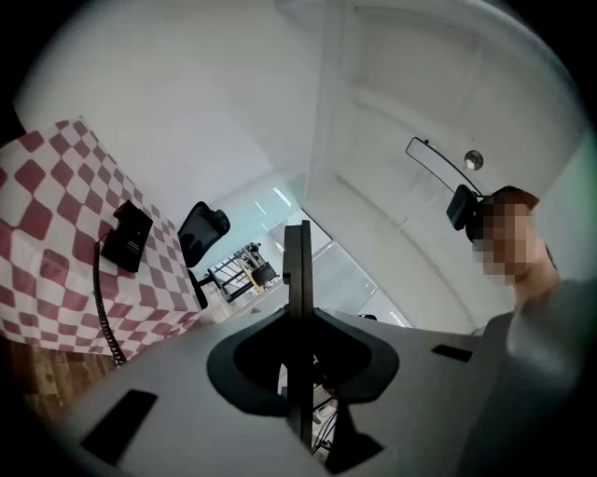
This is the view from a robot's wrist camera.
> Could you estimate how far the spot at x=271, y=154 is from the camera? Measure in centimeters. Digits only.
148.1
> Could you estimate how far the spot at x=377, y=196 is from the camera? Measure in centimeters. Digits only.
228.9
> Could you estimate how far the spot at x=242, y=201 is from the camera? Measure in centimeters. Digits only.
171.1
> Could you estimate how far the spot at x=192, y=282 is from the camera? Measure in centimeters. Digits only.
117.9
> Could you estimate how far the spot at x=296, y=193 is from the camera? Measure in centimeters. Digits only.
230.5
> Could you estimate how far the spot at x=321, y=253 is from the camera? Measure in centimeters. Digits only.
241.0
